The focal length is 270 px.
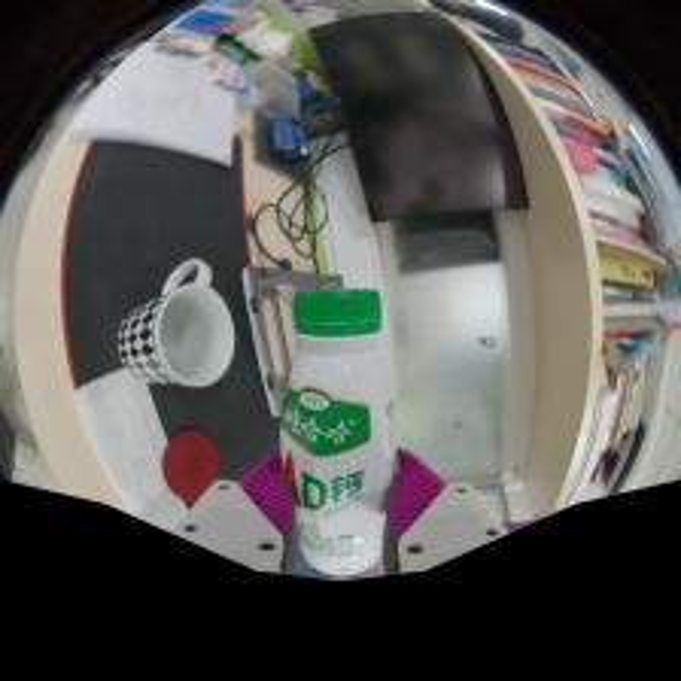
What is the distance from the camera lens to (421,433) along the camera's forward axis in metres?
0.610

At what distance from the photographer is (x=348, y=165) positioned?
517mm

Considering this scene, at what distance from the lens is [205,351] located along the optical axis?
8.20 inches

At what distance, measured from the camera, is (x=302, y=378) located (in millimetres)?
97

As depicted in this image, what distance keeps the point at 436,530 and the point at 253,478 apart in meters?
0.077

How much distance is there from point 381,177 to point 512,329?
0.414 m

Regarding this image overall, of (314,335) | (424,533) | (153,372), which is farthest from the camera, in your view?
(153,372)

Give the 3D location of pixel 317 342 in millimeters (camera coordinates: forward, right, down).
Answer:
(95, -9, 1)

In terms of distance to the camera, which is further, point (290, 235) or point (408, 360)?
point (408, 360)

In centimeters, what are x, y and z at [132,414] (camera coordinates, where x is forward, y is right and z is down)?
(18.2, -19.8, 7.2)

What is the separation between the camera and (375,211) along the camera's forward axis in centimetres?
47.6

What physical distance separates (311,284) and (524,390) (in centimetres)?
52.1

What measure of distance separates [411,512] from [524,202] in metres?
0.535

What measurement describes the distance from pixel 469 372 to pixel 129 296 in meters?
0.616

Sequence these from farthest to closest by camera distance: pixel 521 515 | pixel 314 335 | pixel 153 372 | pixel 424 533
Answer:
pixel 521 515 > pixel 153 372 > pixel 314 335 > pixel 424 533

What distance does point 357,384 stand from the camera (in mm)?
94

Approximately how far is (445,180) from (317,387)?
18.87 inches

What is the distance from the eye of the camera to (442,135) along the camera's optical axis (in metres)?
0.350

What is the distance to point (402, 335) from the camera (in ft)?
1.915

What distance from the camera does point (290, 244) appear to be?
1.634 feet

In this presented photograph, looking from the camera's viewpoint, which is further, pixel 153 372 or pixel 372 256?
pixel 372 256

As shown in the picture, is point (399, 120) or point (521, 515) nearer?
point (399, 120)

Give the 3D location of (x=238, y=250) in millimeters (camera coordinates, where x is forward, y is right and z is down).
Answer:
(352, -151, -128)
